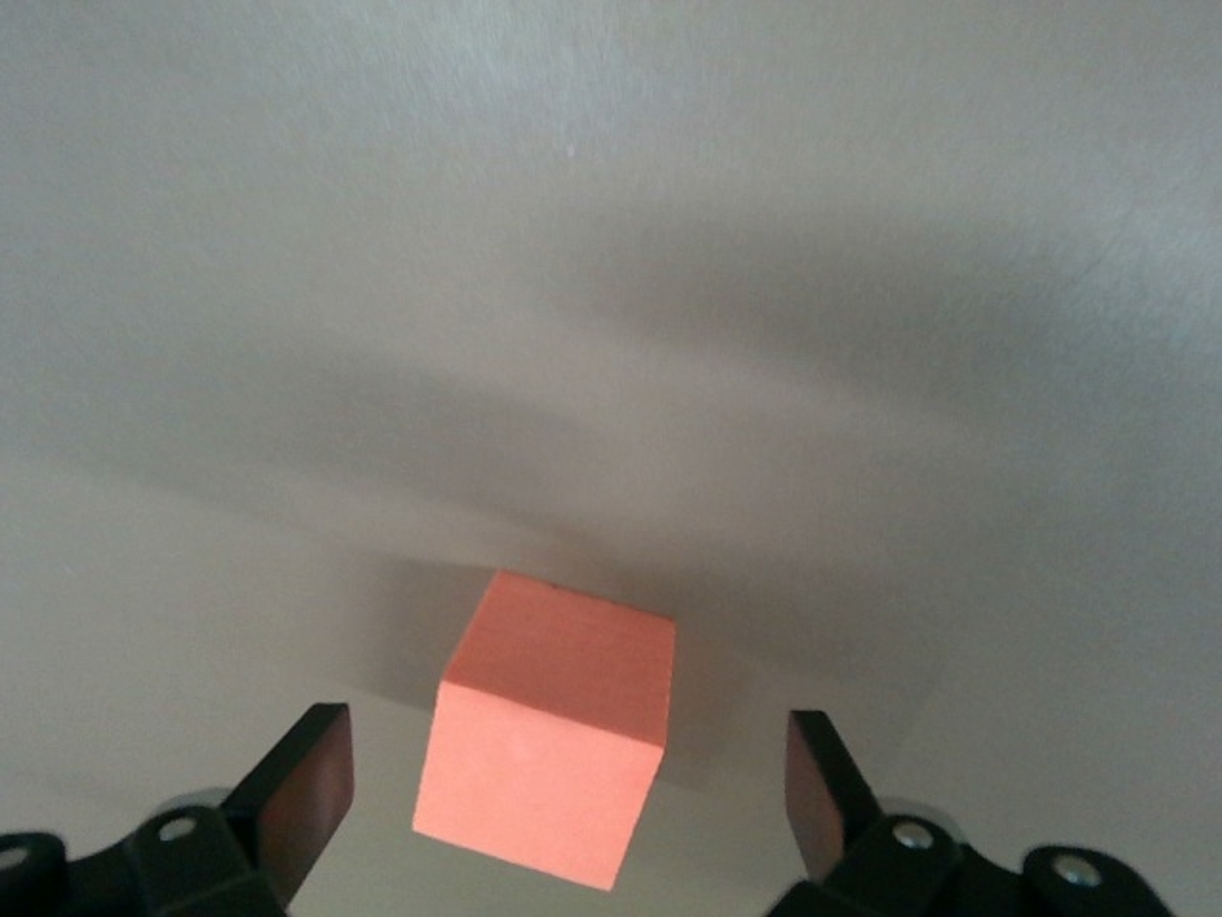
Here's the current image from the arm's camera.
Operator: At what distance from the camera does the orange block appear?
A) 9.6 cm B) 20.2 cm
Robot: B
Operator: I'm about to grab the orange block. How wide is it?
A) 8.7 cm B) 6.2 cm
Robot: B
